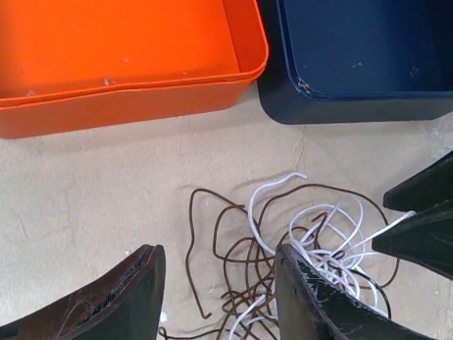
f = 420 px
Prompt: Would a gripper starting at the left edge of the image have more or less risk of hitting the dark blue tray at column 382, row 56 than one at the right edge?
Response: less

Prompt: Which side of the frame should the arm head for if it wants to avoid the orange bin at column 97, row 33: left or right?
Response: right

Prompt: Stitching this image onto the right end of a panorama, would the orange bin at column 97, row 33 sit nearer the stitch line than the far edge?
Response: yes

